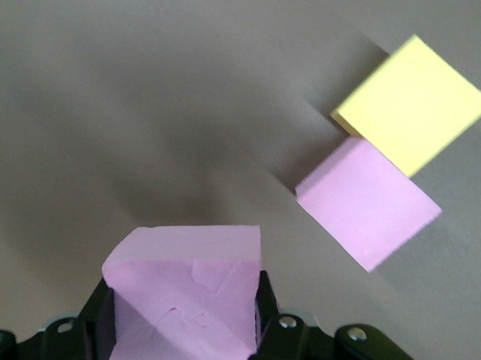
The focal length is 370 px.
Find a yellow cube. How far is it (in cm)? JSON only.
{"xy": [415, 105], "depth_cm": 22.4}
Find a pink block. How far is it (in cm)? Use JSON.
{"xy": [357, 194], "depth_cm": 23.5}
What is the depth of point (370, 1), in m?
0.28
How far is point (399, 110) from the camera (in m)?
0.23
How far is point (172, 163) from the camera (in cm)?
31.9
